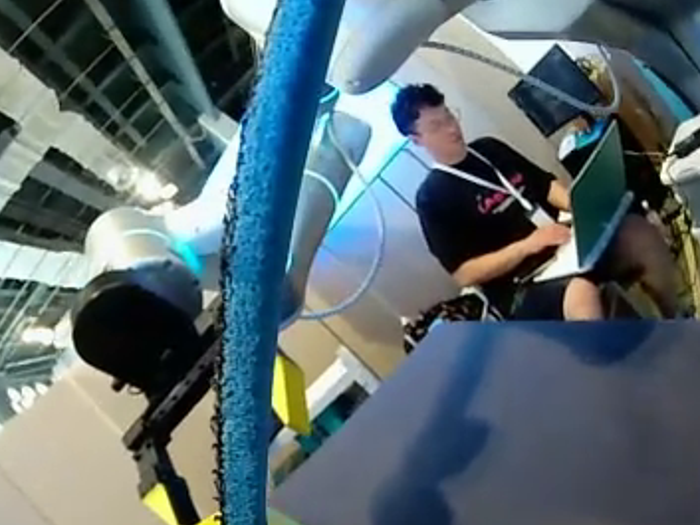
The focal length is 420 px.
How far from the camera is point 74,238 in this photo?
19.376 feet

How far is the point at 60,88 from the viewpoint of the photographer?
13.400ft

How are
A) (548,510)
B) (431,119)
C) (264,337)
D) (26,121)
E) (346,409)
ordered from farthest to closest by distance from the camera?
(26,121) → (346,409) → (431,119) → (548,510) → (264,337)

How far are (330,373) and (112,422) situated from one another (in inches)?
61.21

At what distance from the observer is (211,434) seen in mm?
2281

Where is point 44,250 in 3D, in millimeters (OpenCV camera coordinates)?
(-4448, -388, 5066)

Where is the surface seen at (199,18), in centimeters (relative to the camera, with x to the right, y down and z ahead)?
(-187.2, -367.3, 511.0)

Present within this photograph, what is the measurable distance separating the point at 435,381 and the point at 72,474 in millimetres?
2330

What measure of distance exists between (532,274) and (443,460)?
2.873 ft

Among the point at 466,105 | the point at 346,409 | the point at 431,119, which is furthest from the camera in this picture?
the point at 466,105

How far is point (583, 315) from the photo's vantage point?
0.951m

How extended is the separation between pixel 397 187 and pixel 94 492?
8.082ft

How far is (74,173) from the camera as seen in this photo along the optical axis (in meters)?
5.131

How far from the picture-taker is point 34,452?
1.772m

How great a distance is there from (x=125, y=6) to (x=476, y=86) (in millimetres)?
4417

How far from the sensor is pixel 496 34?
1.703 feet

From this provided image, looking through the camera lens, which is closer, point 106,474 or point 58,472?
point 58,472

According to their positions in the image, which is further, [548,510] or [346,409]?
[346,409]

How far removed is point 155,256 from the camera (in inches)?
12.78

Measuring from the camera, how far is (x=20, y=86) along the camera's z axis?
125.30 inches

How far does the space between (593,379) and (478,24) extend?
478mm

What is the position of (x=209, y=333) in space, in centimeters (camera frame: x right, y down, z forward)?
(-9.3, 4.7, 26.4)

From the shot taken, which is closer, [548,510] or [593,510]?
[593,510]
